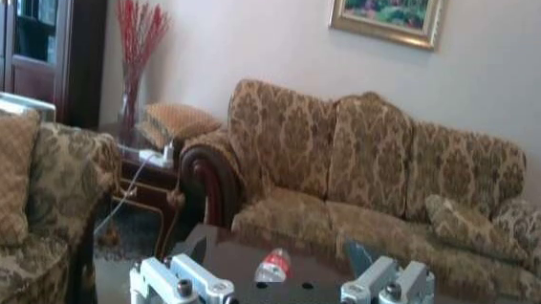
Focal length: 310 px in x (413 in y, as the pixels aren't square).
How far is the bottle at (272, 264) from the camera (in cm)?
92.0
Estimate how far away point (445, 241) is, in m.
1.702
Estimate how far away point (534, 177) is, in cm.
232.3
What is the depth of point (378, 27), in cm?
235.0
